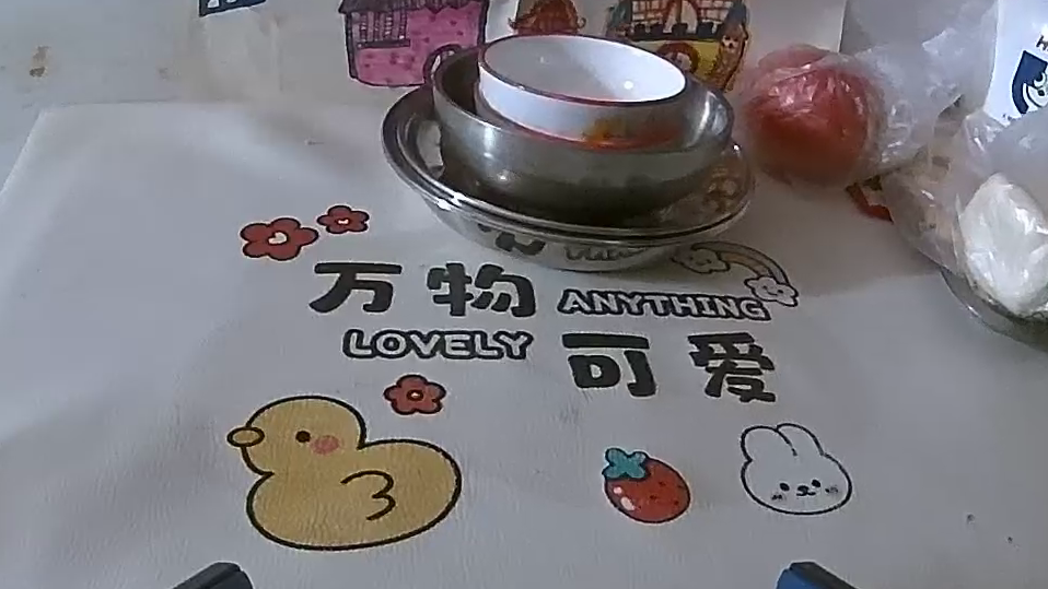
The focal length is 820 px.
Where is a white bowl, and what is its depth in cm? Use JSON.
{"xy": [562, 92], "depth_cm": 31.8}
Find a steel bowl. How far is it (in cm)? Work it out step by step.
Pixel: (533, 171)
Edge pixels: (440, 124), (713, 166)
Size in pixels = √((713 − 440)² + (166 − 124)²) = 276 px
Physical size ≈ 10.8 cm
Distance from the camera = focal length × physical size / size in pixels = 820 × 10.8 / 276 = 32.1 cm
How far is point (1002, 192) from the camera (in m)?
0.31
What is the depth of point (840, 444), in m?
0.27
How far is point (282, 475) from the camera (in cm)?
23.5
